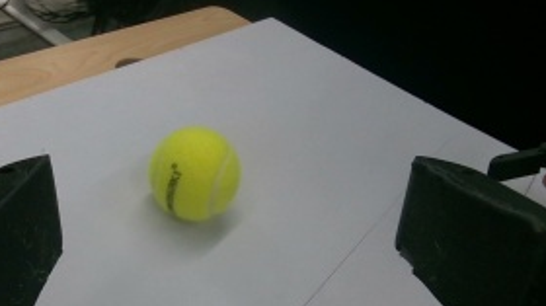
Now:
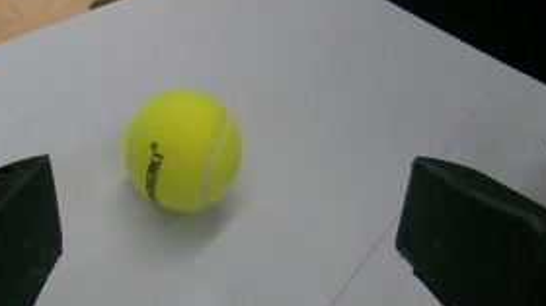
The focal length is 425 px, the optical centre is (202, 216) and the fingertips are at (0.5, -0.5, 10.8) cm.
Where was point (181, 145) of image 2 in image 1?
[195, 166]
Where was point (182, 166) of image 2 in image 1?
[195, 182]
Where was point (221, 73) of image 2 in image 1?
[225, 118]
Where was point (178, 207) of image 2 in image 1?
[189, 216]
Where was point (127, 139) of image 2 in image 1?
[152, 161]
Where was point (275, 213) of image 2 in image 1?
[269, 226]
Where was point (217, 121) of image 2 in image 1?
[222, 149]
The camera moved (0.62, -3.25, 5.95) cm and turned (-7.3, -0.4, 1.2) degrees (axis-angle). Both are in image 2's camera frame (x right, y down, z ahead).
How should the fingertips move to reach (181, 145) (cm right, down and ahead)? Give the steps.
Match in image 1: (195, 166)
Lens distortion: small
Without the rotation = (195, 166) rotated by (7.3, 0.4, -1.2) degrees = (196, 110)
Disparity in y = 110 - 145 = -35 px
Pixels from centre = 110 - 216 = -106 px
Depth = (focal length · move down - pixels from centre · move ahead) / disparity = (425 · (-3.25) - (-106) · 5.95) / (-35) = (-1381.25 - (-630.7)) / (-35) = -750.55 / (-35) = 21.4 cm
Right of the camera = (x - centre x) · depth / focal length = (181 - 202) · 21.4 / 425 = -1.1 cm
Down from the camera = (y - centre y) · depth / focal length = (145 - 216) · 21.4 / 425 = -3.6 cm
From the fingertips = (right, down, depth) - fingertips = (-1.1, -3.6, 21.4) - (0.5, -0.5, 10.8) = (-1.6, -3.1, 10.6) cm
Between the fingers? no
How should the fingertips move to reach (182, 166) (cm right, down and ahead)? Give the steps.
Match in image 1: (195, 182)
Lens distortion: small
Without the rotation = (195, 182) rotated by (7.3, 0.4, -1.2) degrees = (197, 127)
Disparity in y = 127 - 166 = -39 px
Pixels from centre = 127 - 216 = -89 px
Depth = (focal length · move down - pixels from centre · move ahead) / disparity = (425 · (-3.25) - (-89) · 5.95) / (-39) = (-1381.25 - (-529.55)) / (-39) = -851.7 / (-39) = 21.8 cm
Right of the camera = (x - centre x) · depth / focal length = (182 - 202) · 21.8 / 425 = -1.0 cm
Down from the camera = (y - centre y) · depth / focal length = (166 - 216) · 21.8 / 425 = -2.6 cm
From the fingertips = (right, down, depth) - fingertips = (-1.0, -2.6, 21.8) - (0.5, -0.5, 10.8) = (-1.5, -2.1, 11.0) cm
Between the fingers? no
